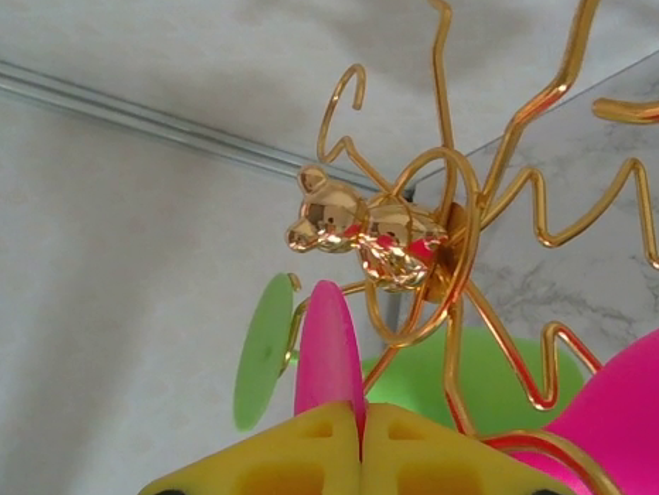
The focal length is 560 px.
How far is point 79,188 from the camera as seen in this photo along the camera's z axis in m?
0.742

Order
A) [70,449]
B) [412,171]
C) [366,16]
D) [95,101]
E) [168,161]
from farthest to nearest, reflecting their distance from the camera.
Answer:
[168,161] → [95,101] → [70,449] → [366,16] → [412,171]

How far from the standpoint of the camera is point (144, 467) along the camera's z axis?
71.6cm

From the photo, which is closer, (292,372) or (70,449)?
(70,449)

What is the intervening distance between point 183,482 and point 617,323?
0.459 metres

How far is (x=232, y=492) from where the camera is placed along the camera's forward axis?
0.068 meters

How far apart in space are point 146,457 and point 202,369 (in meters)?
0.124

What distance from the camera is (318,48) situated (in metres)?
0.549

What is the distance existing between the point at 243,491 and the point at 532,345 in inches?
10.28

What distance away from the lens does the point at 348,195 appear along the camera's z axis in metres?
0.169

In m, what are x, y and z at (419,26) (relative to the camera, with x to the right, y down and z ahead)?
(0.081, -0.200, 0.488)

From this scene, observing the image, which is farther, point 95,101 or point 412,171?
point 95,101

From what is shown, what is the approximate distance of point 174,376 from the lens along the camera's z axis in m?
0.749

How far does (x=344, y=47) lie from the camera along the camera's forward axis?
53.9 centimetres

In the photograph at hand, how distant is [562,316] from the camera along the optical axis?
20.05 inches

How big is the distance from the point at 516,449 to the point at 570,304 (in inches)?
17.04

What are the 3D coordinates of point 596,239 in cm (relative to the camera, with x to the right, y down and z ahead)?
(24.1, -0.7, 49.0)

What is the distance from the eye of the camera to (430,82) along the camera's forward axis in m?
0.574

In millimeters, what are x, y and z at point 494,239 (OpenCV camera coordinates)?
(190, -9, 635)

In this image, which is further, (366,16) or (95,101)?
(95,101)

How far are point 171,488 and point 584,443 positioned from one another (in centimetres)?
9.7

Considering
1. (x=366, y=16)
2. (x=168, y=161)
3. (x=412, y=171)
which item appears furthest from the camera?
(x=168, y=161)

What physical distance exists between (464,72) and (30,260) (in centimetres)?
56.4
